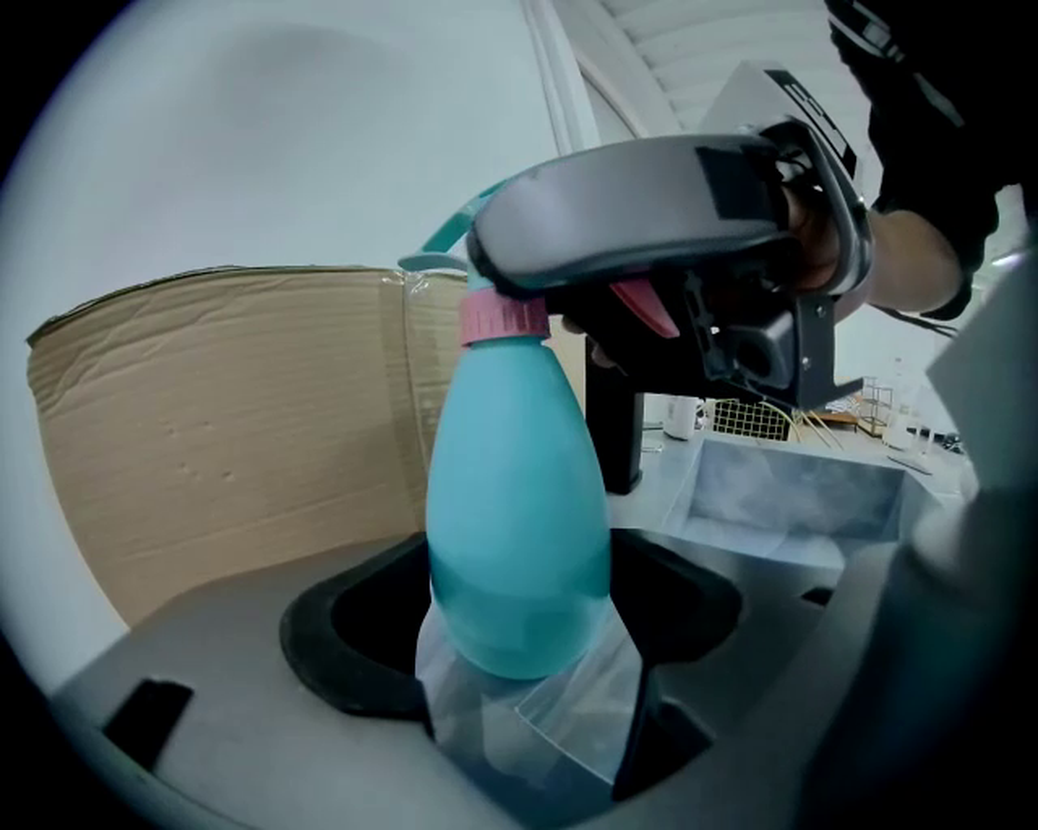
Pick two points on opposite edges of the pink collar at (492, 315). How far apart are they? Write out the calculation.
True size ≈ 2.4 cm
Opposite edges: (461, 319), (545, 310)
Apparent size = sqrt((545 - 461)^2 + (319 - 310)^2) = 84 px
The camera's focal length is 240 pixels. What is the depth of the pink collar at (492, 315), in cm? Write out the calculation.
Distance = focal length * true size / apparent size = 240 * 2.4 / 84 = 6.9 cm
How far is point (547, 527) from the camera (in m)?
0.062
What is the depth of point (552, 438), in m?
0.064
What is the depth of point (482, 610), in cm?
6.5
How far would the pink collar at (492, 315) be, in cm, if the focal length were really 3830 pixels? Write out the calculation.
Distance = focal length * true size / apparent size = 3830 * 2.4 / 84 = 109.4 cm
